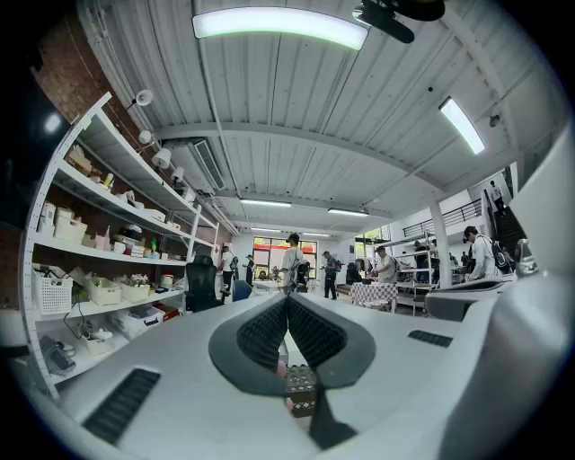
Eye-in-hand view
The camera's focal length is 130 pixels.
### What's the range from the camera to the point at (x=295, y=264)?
Maybe 80.7 inches.

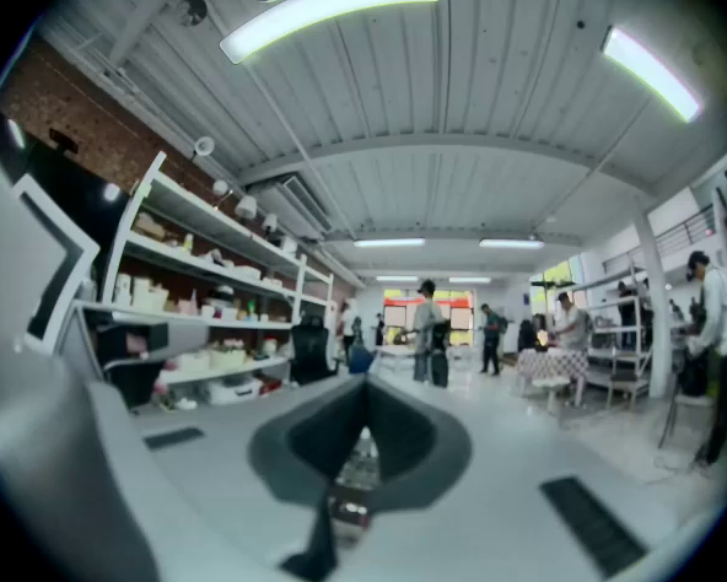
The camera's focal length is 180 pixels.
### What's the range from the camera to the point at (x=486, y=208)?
Maybe 91.4 inches.

